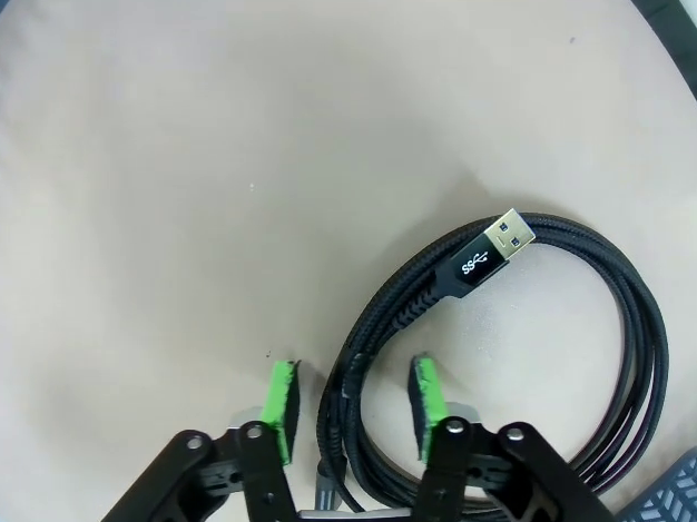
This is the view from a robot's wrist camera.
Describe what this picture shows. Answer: A black gripper with green-edged fingertips is positioned over a coiled black braided USB cable on a pale surface.
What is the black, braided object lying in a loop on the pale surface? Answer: It is a coiled USB cable.
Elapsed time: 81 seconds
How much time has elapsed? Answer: The elapsed time is 81 seconds.
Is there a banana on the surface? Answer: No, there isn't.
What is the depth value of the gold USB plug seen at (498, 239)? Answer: 12.1 centimeters.
